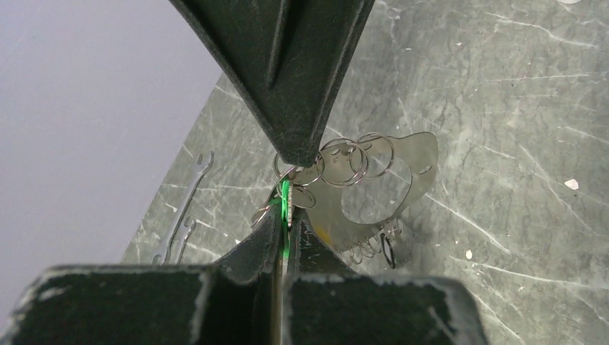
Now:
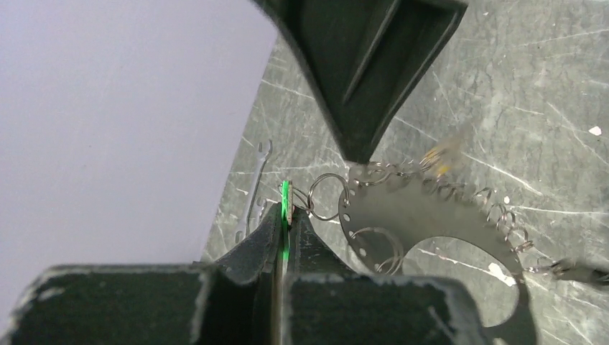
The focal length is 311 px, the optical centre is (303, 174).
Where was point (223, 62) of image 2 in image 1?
[172, 59]
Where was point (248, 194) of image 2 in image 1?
[177, 211]
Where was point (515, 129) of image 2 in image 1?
[483, 171]
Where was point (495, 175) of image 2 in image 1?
[458, 223]
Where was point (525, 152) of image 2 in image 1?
[493, 199]
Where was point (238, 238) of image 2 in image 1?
[155, 263]
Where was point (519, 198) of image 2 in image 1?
[483, 253]
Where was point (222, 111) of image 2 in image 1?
[163, 112]
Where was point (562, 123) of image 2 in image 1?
[535, 171]
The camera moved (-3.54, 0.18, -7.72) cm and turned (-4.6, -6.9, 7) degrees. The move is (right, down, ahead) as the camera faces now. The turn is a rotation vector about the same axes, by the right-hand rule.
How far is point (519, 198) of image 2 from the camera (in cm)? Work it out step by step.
Same point in image 1: (483, 253)
Lens distortion: small
Corrected for the turn = (483, 253) rotated by (4.6, 6.9, -7) degrees = (541, 206)
Shift in x = 541 - 519 = 22 px
Pixels from centre = 541 - 303 = 238 px
Depth = (focal length · move right - pixels from centre · move ahead) / shift = (311 · (-3.54) - 238 · (-7.72)) / 22 = (-1100.94 - (-1837.36)) / 22 = 736.42 / 22 = 33.5 cm
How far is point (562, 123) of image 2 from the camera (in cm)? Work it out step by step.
Same point in image 1: (535, 171)
Lens distortion: small
Corrected for the turn = (535, 171) rotated by (4.6, 6.9, -7) degrees = (598, 110)
Shift in x = 598 - 562 = 36 px
Pixels from centre = 598 - 303 = 295 px
Depth = (focal length · move right - pixels from centre · move ahead) / shift = (311 · (-3.54) - 295 · (-7.72)) / 36 = (-1100.94 - (-2277.4)) / 36 = 1176.46 / 36 = 32.7 cm
